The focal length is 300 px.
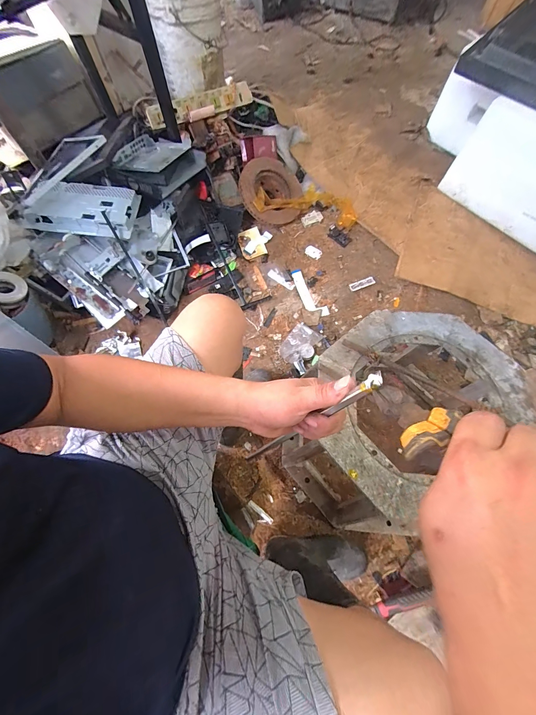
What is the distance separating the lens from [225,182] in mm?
1093

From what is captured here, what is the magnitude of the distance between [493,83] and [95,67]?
1392 mm

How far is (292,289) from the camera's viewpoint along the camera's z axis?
1068 millimetres

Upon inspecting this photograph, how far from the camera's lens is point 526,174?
1.004 m

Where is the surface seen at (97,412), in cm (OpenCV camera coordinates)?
(-18.5, 5.9, 32.3)

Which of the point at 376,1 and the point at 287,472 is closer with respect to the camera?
the point at 287,472

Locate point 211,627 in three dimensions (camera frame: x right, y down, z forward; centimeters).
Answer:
(-6.9, 32.5, 35.9)

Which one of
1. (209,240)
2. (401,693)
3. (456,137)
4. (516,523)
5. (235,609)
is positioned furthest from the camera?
(456,137)

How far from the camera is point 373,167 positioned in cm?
124.2

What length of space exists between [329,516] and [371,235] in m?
0.974

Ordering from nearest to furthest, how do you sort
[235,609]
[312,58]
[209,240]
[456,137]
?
[235,609], [209,240], [456,137], [312,58]

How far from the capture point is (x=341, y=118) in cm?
135.0

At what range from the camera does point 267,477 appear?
817 millimetres

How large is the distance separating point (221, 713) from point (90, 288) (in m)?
0.969

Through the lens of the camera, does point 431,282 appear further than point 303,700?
Yes

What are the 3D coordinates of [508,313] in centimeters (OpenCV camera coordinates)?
(84.9, -15.4, 105.1)

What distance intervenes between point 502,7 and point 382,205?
1.430 metres

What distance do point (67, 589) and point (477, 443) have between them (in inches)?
11.23

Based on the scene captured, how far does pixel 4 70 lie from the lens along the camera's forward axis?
41.10 inches

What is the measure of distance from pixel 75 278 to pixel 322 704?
1.072 meters

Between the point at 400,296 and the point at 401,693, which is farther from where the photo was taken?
the point at 400,296

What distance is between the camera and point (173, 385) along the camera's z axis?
1.031ft

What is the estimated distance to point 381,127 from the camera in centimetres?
133.6
